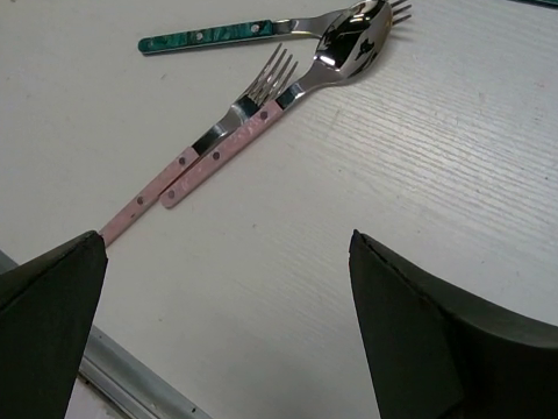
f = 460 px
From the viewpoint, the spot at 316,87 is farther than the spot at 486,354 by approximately 26cm.
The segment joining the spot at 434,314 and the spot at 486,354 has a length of 2cm.
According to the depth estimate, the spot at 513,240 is 28cm from the camera.
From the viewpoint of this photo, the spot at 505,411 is 7cm away.
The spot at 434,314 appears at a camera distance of 9cm.
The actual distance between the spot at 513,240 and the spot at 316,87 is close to 16cm.
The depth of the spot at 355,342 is 30cm.
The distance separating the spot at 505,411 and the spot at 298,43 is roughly 31cm.
